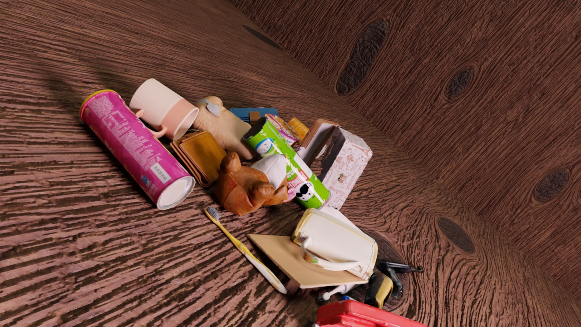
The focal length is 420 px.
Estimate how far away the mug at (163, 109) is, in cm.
80.7
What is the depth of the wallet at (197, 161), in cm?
81.2
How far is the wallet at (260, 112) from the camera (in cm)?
112.6
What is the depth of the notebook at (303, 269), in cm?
75.2
